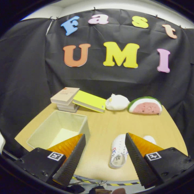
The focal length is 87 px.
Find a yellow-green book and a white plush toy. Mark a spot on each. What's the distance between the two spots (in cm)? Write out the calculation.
Yellow-green book: at (90, 100), depth ≈ 67.3 cm
White plush toy: at (116, 102), depth ≈ 66.0 cm
Difference across the image ≈ 20.9 cm
Depth difference = 67.3 - 66.0 = 1.3 cm
Distance = √(difference across the image² + depth difference²) = √(20.9² + 1.3²) = 20.9 cm
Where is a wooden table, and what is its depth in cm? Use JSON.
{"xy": [109, 124], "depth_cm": 55.9}
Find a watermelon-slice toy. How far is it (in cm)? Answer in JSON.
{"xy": [145, 105], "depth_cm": 62.0}
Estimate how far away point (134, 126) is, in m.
0.528
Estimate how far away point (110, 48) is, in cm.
72.8
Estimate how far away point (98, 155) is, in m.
0.327
